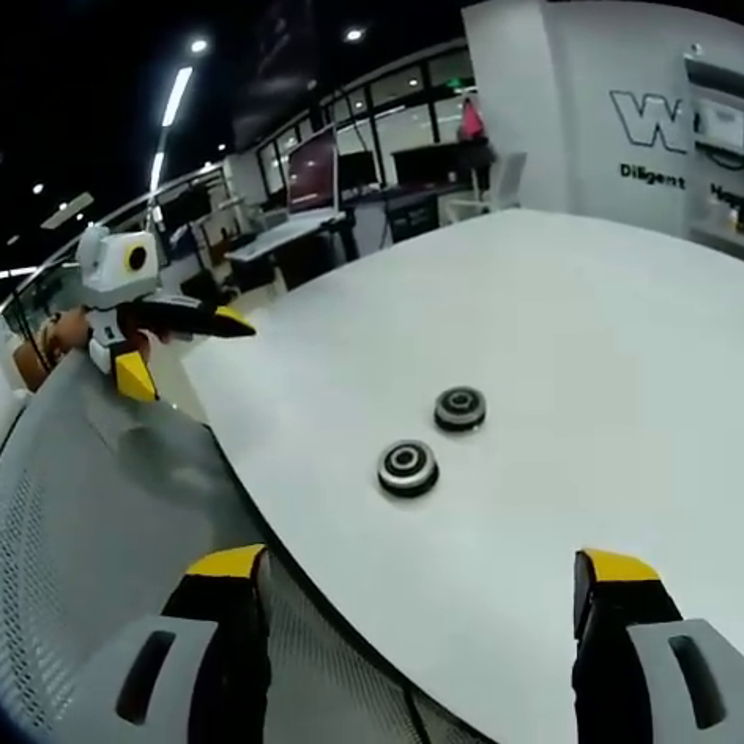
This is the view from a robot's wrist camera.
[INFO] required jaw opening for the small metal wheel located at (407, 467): 0.041 meters
